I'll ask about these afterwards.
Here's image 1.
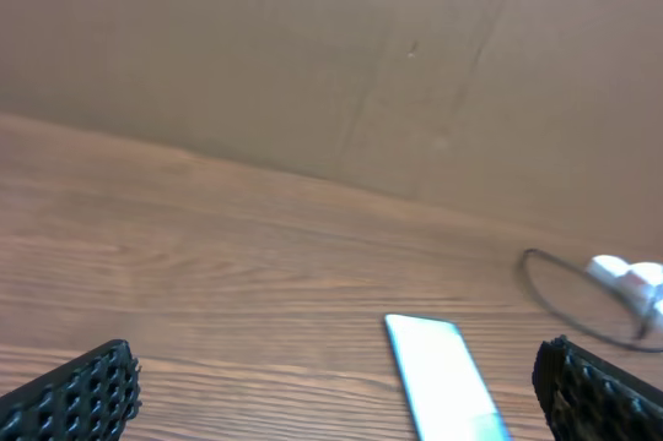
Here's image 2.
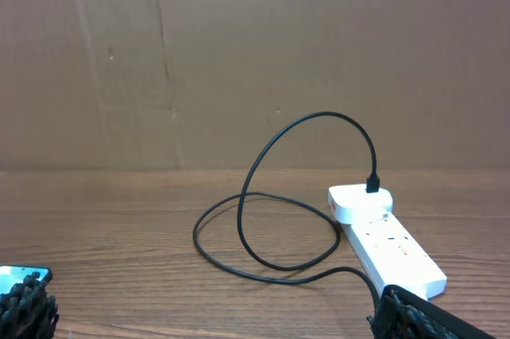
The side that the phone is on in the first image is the right.
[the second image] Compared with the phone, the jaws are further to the right in the image.
